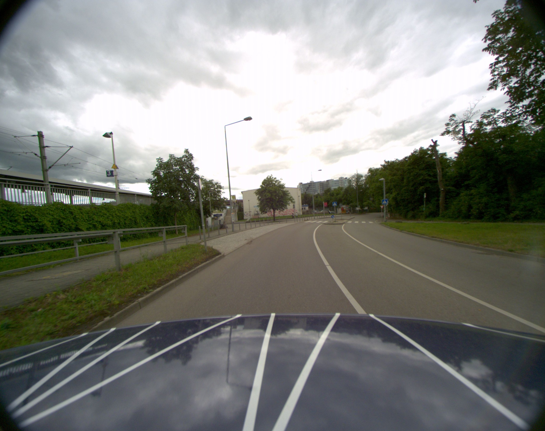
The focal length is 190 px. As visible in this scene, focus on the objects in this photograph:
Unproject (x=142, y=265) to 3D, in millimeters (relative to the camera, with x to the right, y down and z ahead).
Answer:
(-3771, 1358, 5497)

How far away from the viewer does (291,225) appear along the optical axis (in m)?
26.1

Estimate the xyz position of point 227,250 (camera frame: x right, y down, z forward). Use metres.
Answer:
(-2.19, 1.57, 9.01)

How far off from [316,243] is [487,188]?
66.4 ft

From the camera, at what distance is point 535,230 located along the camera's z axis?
9.88 meters

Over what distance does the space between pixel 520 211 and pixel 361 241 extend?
1522 centimetres

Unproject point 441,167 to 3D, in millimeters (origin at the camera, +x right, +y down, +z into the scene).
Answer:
(19360, -5802, 22130)

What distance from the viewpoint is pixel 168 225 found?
2027 centimetres

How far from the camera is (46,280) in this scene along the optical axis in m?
5.04

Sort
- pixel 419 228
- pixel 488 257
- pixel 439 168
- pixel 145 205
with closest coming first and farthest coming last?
pixel 488 257
pixel 419 228
pixel 145 205
pixel 439 168

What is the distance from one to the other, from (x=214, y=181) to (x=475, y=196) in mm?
32488

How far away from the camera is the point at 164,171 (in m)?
18.8

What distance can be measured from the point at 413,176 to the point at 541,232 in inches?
714

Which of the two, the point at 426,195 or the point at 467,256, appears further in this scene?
the point at 426,195

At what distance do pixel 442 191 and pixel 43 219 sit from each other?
108ft

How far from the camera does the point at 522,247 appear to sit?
7087 millimetres

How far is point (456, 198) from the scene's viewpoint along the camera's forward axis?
22.2 metres

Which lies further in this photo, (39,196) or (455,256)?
(39,196)

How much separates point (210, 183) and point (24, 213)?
23691mm

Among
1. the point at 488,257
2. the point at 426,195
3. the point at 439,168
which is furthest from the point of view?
the point at 426,195

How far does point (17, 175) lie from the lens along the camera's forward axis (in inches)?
769

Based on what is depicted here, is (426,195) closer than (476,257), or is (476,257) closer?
(476,257)

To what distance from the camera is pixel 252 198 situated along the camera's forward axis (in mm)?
59899
